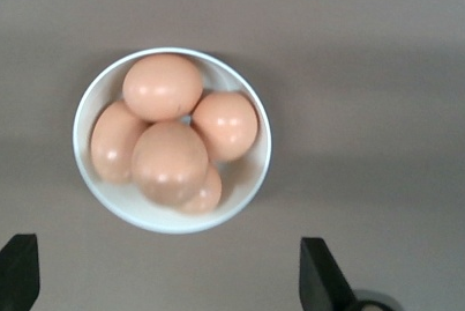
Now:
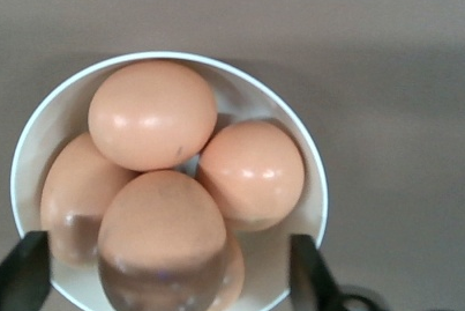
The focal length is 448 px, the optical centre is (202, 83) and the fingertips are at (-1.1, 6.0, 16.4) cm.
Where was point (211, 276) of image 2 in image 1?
[198, 179]
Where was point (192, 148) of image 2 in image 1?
[187, 107]
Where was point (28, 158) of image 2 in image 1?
[83, 117]
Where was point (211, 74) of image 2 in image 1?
[199, 62]
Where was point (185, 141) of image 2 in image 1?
[182, 103]
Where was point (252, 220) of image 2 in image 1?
[224, 152]
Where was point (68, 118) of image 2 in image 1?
[107, 92]
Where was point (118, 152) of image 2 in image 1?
[142, 109]
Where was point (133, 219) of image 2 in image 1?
[152, 147]
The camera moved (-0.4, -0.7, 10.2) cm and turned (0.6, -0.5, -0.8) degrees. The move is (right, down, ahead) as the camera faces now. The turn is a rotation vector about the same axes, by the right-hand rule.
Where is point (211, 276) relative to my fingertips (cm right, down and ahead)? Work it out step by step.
Match in image 1: (198, 179)
Lens distortion: small
Corrected for the turn = (198, 179) rotated by (-0.6, 0.5, 0.8) degrees = (201, 184)
Disparity in y = 184 - 276 = -92 px
Pixels from centre = 184 - 83 = 101 px
Depth = (focal length * move down - pixels from centre * move ahead) / disparity = (448 * (-0.7) - 101 * 10.2) / (-92) = (-313.6 - 1030.2) / (-92) = -1343.8 / (-92) = 14.6 cm
Right of the camera = (x - centre x) * depth / focal length = (211 - 202) * 14.6 / 448 = 0.3 cm
Down from the camera = (y - centre y) * depth / focal length = (276 - 83) * 14.6 / 448 = 6.3 cm
Offset = (right, down, depth) - fingertips = (0.3, 6.3, 14.6) - (-1.1, 6.0, 16.4) = (1.4, 0.3, -1.8) cm
If I closed now, would that point be between the fingertips? yes
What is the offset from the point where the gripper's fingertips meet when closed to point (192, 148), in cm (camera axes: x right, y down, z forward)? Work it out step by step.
Match in image 1: (187, 107)
Lens distortion: small
Corrected for the turn = (187, 107) rotated by (-0.6, 0.5, 0.8) degrees = (191, 112)
Disparity in y = 112 - 148 = -36 px
Pixels from centre = 112 - 83 = 29 px
Depth = (focal length * move down - pixels from centre * move ahead) / disparity = (448 * (-0.7) - 29 * 10.2) / (-36) = (-313.6 - 295.8) / (-36) = -609.4 / (-36) = 16.9 cm
Right of the camera = (x - centre x) * depth / focal length = (192 - 202) * 16.9 / 448 = -0.4 cm
Down from the camera = (y - centre y) * depth / focal length = (148 - 83) * 16.9 / 448 = 2.5 cm
Offset = (right, down, depth) - fingertips = (-0.4, 2.5, 16.9) - (-1.1, 6.0, 16.4) = (0.7, -3.5, 0.5) cm
If I closed now, would that point be between the fingertips? no
